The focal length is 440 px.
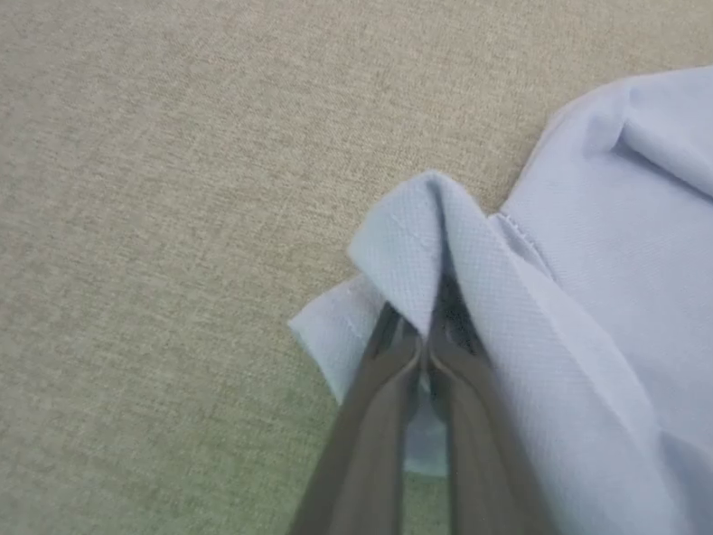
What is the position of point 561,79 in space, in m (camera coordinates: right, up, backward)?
(0.087, 0.081, -0.177)

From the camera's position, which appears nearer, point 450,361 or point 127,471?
point 450,361

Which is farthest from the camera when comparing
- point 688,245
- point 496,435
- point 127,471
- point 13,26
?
point 13,26

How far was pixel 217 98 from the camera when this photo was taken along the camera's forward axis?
0.16m

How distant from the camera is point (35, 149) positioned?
0.481ft

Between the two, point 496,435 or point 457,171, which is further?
point 457,171

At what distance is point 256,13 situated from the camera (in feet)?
0.60

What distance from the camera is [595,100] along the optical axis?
5.67 inches

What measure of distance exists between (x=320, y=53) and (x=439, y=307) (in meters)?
0.13

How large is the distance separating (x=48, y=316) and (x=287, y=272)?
6.4 centimetres

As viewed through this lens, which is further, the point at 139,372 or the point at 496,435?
the point at 139,372

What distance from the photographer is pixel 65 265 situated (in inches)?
5.15

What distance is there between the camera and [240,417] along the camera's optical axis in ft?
0.38

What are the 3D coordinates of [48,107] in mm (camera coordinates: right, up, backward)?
(-102, 54, -154)

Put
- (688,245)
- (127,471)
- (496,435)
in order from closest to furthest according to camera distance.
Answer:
(496,435)
(127,471)
(688,245)

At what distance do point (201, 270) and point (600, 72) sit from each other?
183 millimetres

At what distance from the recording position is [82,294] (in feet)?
0.42

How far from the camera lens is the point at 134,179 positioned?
143mm

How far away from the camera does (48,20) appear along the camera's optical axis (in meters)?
0.17

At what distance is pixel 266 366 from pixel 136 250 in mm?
51

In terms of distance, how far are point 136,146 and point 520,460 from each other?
0.474ft

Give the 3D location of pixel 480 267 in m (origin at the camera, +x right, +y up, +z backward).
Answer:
(0.026, 0.000, -0.090)

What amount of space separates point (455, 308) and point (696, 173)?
119mm
